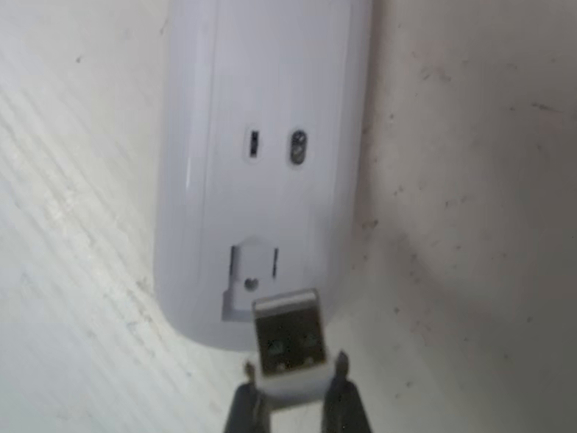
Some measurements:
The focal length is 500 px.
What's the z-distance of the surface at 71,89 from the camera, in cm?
14.0 cm
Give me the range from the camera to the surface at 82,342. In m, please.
0.158 m
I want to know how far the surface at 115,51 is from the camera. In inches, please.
5.5 in
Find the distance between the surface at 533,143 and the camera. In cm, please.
16.5 cm
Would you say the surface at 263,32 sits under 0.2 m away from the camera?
yes
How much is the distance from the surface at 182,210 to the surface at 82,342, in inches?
2.2 in
